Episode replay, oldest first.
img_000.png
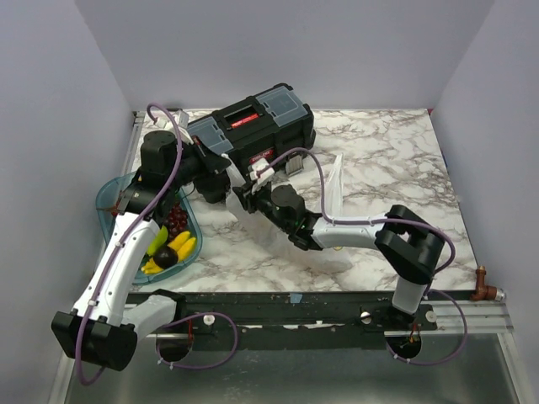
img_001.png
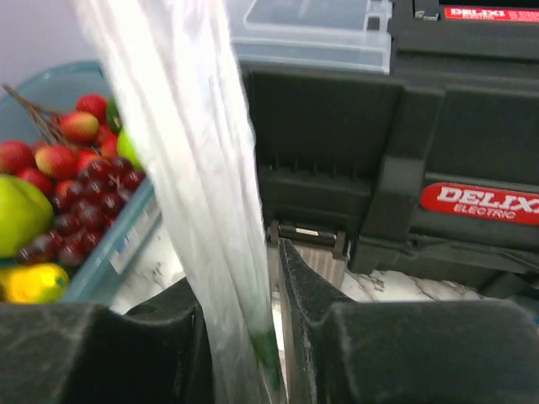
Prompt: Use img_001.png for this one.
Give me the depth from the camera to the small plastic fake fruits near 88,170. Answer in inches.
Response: 12.4 inches.

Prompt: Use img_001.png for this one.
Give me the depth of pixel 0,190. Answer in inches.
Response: 10.7 inches.

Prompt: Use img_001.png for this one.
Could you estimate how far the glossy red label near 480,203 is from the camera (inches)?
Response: 7.8 inches.

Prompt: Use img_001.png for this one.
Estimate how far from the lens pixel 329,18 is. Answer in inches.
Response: 8.2 inches.

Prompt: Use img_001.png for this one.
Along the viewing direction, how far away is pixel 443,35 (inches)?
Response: 7.3 inches.

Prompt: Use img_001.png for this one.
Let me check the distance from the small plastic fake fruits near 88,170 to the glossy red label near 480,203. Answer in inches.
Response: 12.9 inches.

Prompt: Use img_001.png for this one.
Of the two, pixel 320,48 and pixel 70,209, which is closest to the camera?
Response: Pixel 320,48.

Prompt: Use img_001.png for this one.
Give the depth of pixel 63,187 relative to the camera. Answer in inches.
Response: 13.7 inches.

